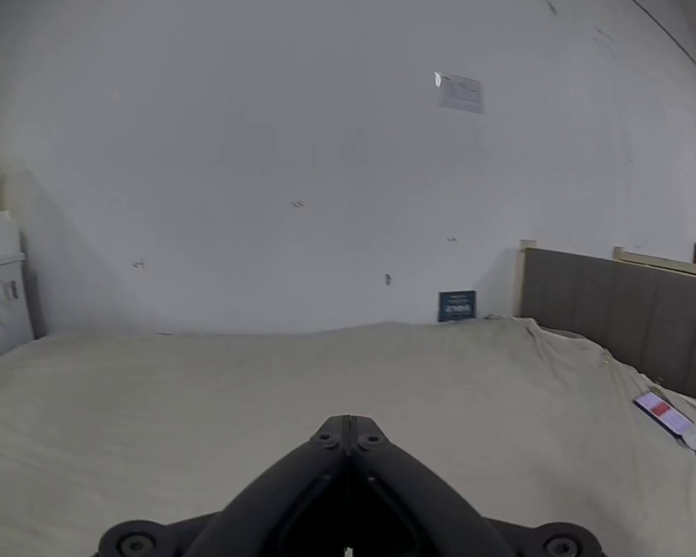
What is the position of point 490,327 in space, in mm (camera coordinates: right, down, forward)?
(540, 186, 1089)

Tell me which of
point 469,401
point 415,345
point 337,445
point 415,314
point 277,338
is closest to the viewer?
point 337,445

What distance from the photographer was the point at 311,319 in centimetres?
117.4

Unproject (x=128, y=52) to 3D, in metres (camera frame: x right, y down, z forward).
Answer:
(-0.938, -0.970, 0.867)

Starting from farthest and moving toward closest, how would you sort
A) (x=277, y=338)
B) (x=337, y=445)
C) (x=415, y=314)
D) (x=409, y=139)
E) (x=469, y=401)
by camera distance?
(x=415, y=314) → (x=409, y=139) → (x=277, y=338) → (x=469, y=401) → (x=337, y=445)

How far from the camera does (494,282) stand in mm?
1276

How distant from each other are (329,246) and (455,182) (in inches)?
22.69

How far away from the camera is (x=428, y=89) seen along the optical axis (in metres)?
1.10

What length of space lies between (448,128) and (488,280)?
2.198 feet

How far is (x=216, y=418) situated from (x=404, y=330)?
0.73 metres

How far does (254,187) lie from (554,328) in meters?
1.21

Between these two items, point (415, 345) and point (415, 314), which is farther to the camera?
point (415, 314)

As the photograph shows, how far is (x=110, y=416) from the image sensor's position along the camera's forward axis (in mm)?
491

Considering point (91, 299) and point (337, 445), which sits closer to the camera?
point (337, 445)

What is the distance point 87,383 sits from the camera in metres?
0.59

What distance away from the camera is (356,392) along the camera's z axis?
682 mm

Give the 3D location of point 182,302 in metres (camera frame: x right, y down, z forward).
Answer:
(-0.638, 0.091, 1.088)

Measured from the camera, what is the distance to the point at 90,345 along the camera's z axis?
821 mm

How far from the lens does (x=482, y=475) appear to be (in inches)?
15.86

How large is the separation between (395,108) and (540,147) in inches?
29.14

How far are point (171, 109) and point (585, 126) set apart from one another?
1.99m

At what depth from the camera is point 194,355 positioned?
2.782ft

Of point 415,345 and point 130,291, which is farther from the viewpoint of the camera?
point 130,291
